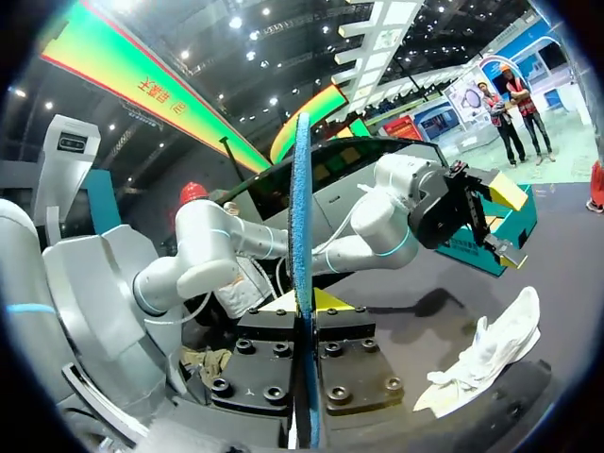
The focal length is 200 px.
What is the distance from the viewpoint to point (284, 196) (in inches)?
106.65

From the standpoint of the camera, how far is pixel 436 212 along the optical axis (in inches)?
8.37

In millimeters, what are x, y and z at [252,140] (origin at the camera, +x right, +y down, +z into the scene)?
(-1887, -2698, 6464)

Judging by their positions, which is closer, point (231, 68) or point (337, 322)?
point (337, 322)

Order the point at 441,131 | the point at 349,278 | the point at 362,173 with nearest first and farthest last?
the point at 349,278 → the point at 362,173 → the point at 441,131

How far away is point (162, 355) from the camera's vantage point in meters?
0.31

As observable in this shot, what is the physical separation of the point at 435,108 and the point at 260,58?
6.05 m

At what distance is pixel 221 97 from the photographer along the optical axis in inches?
192.91

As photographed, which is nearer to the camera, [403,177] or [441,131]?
[403,177]

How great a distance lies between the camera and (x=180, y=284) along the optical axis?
1.113 feet

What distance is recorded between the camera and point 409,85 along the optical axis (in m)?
5.90

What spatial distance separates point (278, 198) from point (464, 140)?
230.15 inches

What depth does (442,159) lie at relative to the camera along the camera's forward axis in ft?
8.52

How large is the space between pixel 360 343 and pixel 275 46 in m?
6.44

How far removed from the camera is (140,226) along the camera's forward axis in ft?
17.66

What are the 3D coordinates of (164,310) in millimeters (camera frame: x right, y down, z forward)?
(-367, 240, 381)

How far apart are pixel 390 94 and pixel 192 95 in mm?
6811

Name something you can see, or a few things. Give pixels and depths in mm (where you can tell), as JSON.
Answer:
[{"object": "shoe", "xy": [486, 354]}, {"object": "insole", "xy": [302, 217], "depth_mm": 90}]
